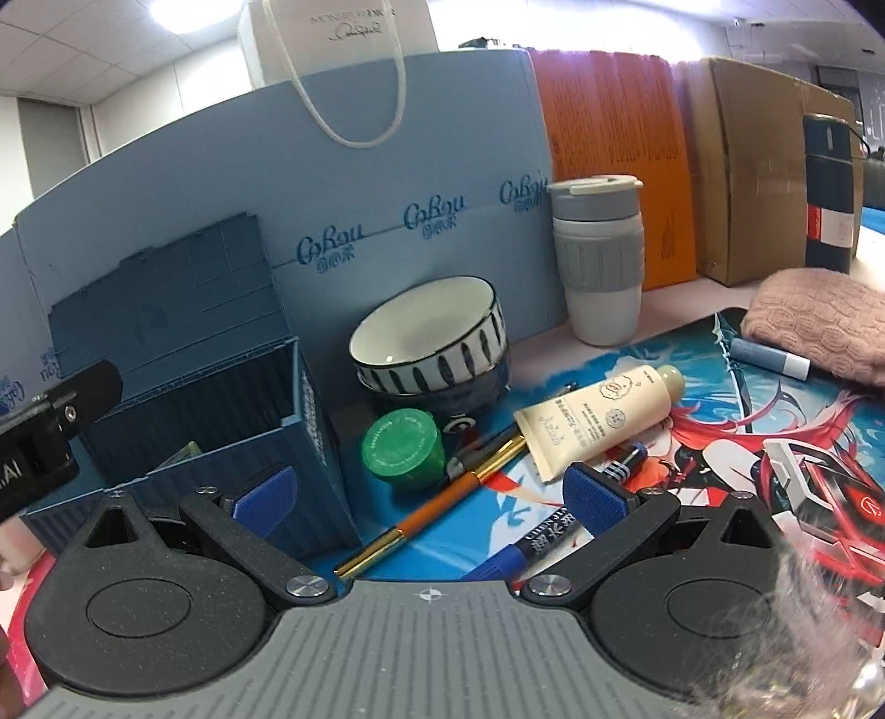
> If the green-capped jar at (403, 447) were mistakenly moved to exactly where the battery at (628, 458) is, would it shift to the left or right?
right
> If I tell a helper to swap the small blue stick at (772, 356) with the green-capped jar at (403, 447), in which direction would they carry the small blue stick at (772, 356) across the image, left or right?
left
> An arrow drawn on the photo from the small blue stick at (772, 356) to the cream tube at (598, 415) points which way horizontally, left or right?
left
